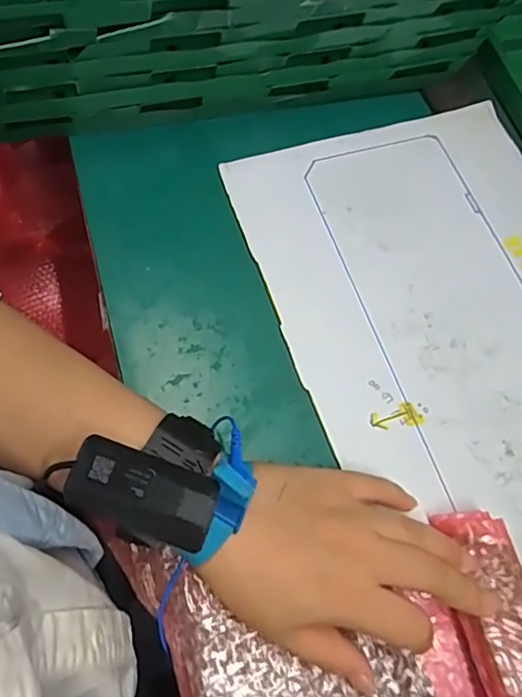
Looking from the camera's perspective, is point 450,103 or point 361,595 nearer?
point 361,595

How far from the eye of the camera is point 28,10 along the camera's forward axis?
0.27 m

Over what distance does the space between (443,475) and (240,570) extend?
0.15 metres

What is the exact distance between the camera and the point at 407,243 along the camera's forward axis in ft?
1.37

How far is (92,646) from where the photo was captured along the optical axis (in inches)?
11.48

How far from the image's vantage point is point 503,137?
0.46 meters

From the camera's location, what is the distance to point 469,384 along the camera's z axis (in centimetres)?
39.3

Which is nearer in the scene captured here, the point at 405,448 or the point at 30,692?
the point at 30,692

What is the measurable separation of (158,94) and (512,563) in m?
0.37

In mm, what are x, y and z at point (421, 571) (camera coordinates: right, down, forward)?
(76, 107, 308)

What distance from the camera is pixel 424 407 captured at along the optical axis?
1.254 ft

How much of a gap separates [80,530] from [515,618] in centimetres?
23.2

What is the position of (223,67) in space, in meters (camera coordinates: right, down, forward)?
(-0.027, -0.205, 0.370)

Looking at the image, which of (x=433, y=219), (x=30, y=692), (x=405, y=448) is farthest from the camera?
(x=433, y=219)

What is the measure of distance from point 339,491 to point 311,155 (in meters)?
0.25

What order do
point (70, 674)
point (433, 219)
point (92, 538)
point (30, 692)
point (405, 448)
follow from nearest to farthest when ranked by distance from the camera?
point (30, 692) → point (70, 674) → point (92, 538) → point (405, 448) → point (433, 219)

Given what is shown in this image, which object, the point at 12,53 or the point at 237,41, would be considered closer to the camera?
the point at 12,53

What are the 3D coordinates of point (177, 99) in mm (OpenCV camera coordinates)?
(-64, -193, 389)

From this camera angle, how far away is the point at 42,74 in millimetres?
321

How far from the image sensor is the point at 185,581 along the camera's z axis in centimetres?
32.2

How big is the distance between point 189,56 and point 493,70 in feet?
0.88

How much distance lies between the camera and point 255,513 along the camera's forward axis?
299 millimetres

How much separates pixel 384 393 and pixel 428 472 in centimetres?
5.2
